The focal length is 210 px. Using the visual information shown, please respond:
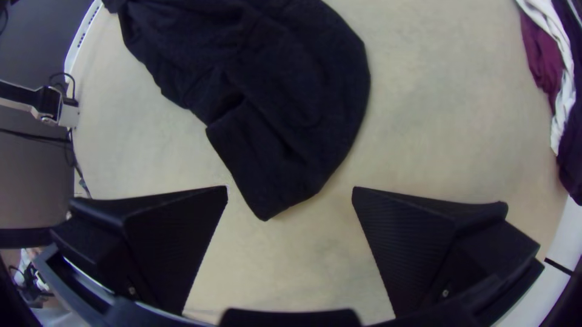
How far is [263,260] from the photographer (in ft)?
0.531

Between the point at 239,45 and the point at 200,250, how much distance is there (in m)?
0.165

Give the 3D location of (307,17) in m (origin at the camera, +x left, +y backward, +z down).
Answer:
(-0.013, -0.154, -0.102)

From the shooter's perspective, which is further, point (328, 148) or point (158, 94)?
point (158, 94)

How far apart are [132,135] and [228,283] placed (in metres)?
0.220

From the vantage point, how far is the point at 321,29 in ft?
0.503

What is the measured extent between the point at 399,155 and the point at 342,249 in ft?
0.282

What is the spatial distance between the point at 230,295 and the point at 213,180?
0.127 m

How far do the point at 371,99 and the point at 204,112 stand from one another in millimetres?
140

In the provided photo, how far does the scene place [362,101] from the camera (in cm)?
14.8

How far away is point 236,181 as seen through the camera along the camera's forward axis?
0.150 meters

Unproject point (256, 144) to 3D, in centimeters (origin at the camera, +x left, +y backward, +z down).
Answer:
(2.6, -15.0, 0.4)

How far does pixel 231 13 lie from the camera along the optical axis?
0.568ft

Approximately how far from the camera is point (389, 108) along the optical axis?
148 mm

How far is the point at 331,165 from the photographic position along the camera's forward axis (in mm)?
148

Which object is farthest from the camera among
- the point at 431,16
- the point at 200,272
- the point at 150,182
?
the point at 150,182

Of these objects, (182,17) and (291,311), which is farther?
(182,17)

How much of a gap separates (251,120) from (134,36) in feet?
0.904

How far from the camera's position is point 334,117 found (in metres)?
0.148

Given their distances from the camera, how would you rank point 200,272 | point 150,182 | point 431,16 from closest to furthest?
point 431,16
point 200,272
point 150,182

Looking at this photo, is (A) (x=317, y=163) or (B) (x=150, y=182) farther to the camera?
(B) (x=150, y=182)

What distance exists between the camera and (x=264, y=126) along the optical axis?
15.0 centimetres

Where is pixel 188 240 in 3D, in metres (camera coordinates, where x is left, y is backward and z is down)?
(0.040, -0.067, 0.040)
